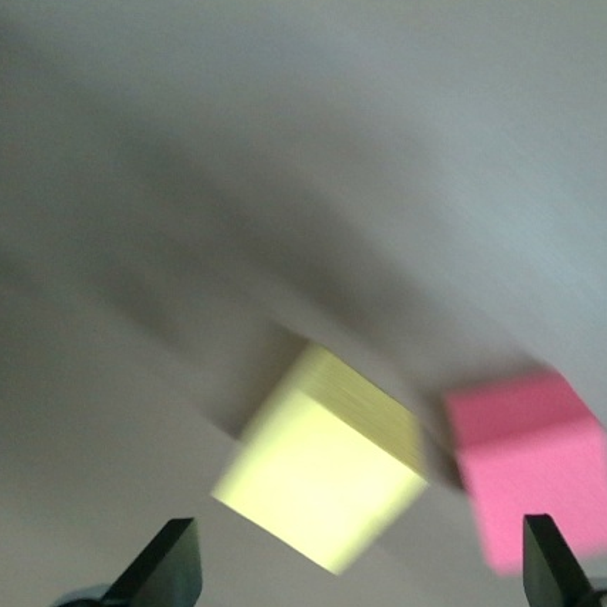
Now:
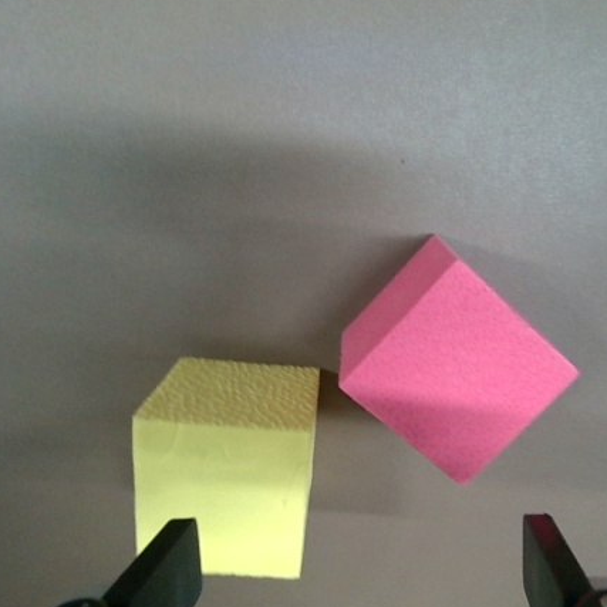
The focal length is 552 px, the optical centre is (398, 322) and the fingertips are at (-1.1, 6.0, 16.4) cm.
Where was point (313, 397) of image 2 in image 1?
[420, 446]
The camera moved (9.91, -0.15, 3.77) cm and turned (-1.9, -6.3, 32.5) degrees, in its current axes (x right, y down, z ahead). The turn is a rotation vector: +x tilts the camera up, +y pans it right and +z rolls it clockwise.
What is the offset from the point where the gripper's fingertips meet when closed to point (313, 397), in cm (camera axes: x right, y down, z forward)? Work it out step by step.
Same point in image 1: (420, 446)
Lens distortion: small
With the camera's turn undone = (420, 446) rotated by (1.9, 6.3, -32.5) degrees = (537, 381)
Disparity in x = 537 - 313 = 224 px
Pixels from centre = 537 - 398 = 139 px
Depth = (focal length × move right - pixels from centre × move ahead) / disparity = (552 × 9.91 - 139 × 3.77) / 224 = (5470.32 - 524.03) / 224 = 4946.29 / 224 = 22.1 cm
Right of the camera = (x - centre x) × depth / focal length = (313 - 398) × 22.1 / 552 = -3.4 cm
Down from the camera = (y - centre y) × depth / focal length = (397 - 322) × 22.1 / 552 = 3.0 cm
From the fingertips = (right, down, depth) - fingertips = (-3.4, 3.0, 22.1) - (-1.1, 6.0, 16.4) = (-2.3, -3.0, 5.7) cm
Between the fingers? no
